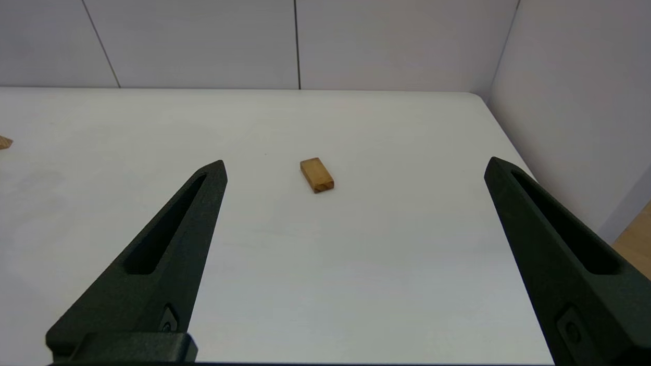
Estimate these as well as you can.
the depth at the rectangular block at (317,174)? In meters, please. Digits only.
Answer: 0.458
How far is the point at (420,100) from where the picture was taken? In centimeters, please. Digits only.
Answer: 66.6
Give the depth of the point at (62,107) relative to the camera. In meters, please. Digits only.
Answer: 0.653
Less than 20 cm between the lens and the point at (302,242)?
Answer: no
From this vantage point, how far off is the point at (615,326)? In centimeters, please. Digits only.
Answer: 6.6
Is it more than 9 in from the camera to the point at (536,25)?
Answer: yes
